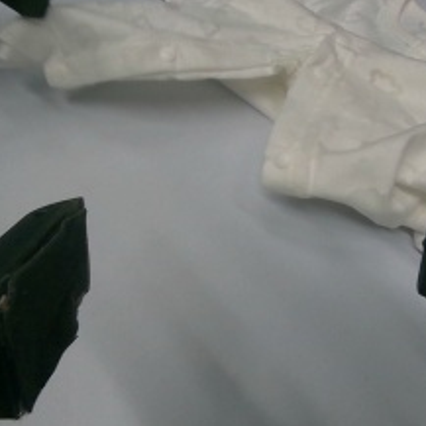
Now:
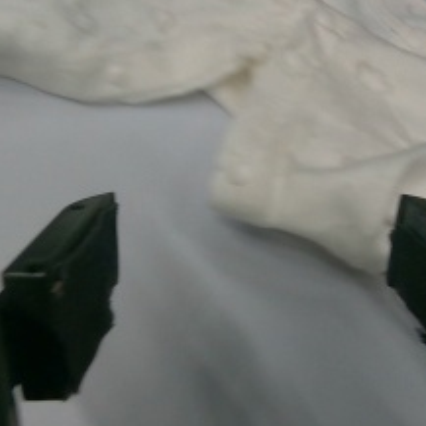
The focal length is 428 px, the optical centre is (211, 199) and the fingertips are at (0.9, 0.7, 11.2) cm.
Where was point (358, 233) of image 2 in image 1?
[376, 194]
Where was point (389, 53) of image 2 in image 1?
[398, 62]
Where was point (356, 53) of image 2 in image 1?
[369, 64]
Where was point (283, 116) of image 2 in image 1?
[313, 116]
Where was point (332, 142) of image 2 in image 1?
[353, 131]
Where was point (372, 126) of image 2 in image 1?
[384, 118]
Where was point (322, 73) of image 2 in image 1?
[342, 82]
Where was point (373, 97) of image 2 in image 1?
[385, 96]
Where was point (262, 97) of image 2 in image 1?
[295, 103]
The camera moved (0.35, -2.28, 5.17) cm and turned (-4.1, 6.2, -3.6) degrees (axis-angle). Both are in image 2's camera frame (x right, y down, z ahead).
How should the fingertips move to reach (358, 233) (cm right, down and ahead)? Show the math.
Match in image 1: (376, 194)
Lens distortion: small
Corrected for the turn = (376, 194) rotated by (4.1, -6.2, 3.6) degrees = (326, 173)
Parallax in y = 173 - 233 = -60 px
Pixels from centre = 173 - 199 = -26 px
Depth = (focal length * move down - pixels from centre * move ahead) / parallax = (428 * (-2.28) - (-26) * 5.17) / (-60) = (-975.84 - (-134.42)) / (-60) = -841.42 / (-60) = 14.0 cm
Right of the camera = (x - centre x) * depth / focal length = (358 - 211) * 14.0 / 428 = 4.8 cm
Down from the camera = (y - centre y) * depth / focal length = (233 - 199) * 14.0 / 428 = 1.1 cm
From the fingertips = (right, down, depth) - fingertips = (4.8, 1.1, 14.0) - (0.9, 0.7, 11.2) = (3.9, 0.4, 2.8) cm
Between the fingers? no
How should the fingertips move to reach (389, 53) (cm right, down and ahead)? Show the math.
Match in image 1: (398, 62)
Lens distortion: small
Corrected for the turn = (398, 62) rotated by (4.1, -6.2, 3.6) degrees = (358, 44)
Parallax in x = 358 - 389 = -31 px
Pixels from centre = 358 - 211 = 147 px
Depth = (focal length * move right - pixels from centre * move ahead) / parallax = (428 * 0.35 - 147 * 5.17) / (-31) = (149.8 - 759.99) / (-31) = -610.19 / (-31) = 19.7 cm
Right of the camera = (x - centre x) * depth / focal length = (389 - 211) * 19.7 / 428 = 8.2 cm
Down from the camera = (y - centre y) * depth / focal length = (53 - 199) * 19.7 / 428 = -6.7 cm
From the fingertips = (right, down, depth) - fingertips = (8.2, -6.7, 19.7) - (0.9, 0.7, 11.2) = (7.3, -7.4, 8.5) cm
Between the fingers? no
